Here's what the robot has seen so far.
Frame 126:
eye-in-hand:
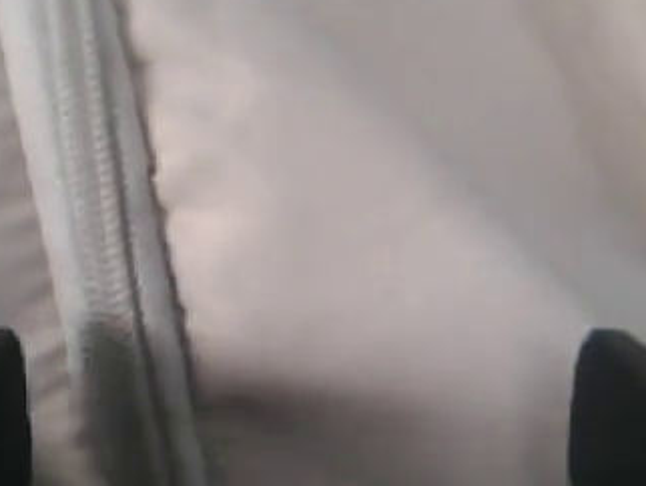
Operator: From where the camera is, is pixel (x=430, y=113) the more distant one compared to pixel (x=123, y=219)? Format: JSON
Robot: {"result": true}
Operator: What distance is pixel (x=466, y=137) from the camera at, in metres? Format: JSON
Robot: {"result_m": 0.302}
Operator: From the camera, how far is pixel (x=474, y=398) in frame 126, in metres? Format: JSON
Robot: {"result_m": 0.134}
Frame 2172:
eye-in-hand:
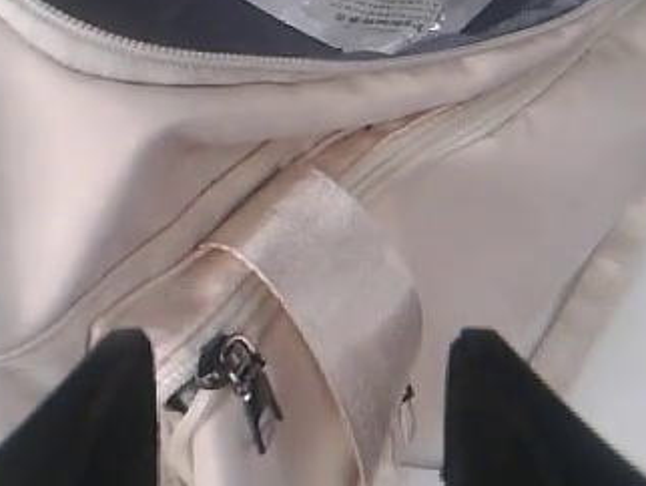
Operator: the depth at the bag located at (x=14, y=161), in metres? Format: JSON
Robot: {"result_m": 0.187}
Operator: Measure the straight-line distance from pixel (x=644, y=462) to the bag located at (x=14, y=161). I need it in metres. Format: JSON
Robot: {"result_m": 0.303}
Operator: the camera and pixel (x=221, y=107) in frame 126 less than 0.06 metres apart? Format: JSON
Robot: {"result": false}
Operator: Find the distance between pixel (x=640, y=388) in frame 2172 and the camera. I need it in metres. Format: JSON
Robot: {"result_m": 0.419}
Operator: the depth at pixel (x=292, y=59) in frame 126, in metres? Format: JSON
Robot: {"result_m": 0.140}
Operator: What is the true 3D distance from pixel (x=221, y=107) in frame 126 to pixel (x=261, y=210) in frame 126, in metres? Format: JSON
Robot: {"result_m": 0.016}
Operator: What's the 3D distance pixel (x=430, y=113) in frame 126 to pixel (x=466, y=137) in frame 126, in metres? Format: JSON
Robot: {"result_m": 0.013}
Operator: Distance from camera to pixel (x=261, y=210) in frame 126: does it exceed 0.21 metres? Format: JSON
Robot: {"result": false}
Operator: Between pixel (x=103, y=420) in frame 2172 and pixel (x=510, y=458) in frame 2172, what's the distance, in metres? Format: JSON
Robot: {"result_m": 0.038}
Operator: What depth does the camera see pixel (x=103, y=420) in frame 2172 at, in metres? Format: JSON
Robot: {"result_m": 0.094}
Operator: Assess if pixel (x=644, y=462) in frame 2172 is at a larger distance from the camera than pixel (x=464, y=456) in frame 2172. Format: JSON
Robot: {"result": true}
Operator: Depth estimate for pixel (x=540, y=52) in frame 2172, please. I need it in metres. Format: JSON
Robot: {"result_m": 0.271}
